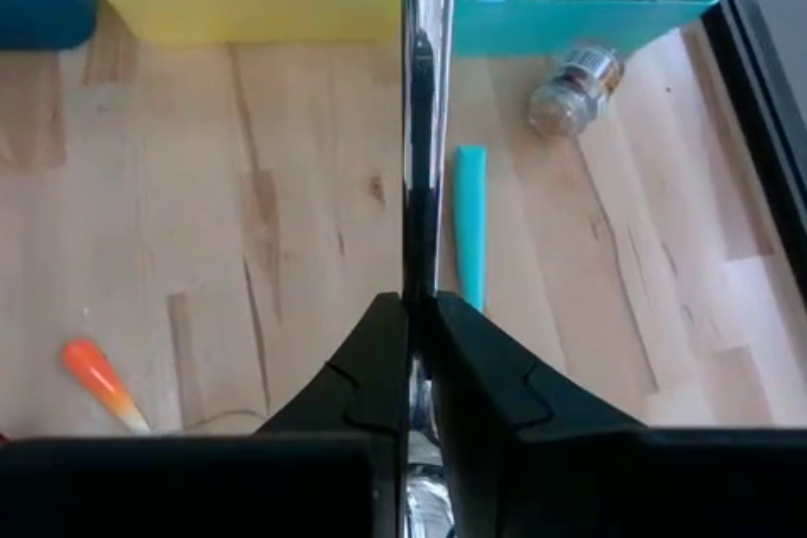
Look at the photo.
> How far from the camera would you say the metal spoon is, in centimeters? Tell me briefly.
Estimated at 9.3 centimetres.
> How far from the camera would you say the bowl is, in centimeters? Tell me briefly.
Estimated at 10.0 centimetres.
> How far from the camera would you say the spice jar is, in centimeters? Tell me briefly.
Estimated at 33.8 centimetres.
> Am I right that the spice jar is wider than 9 centimetres?
nope
> I'd like the real length of the spice jar, please. In centimeters, please. Tell me briefly.
Somewhere around 6.7 centimetres.
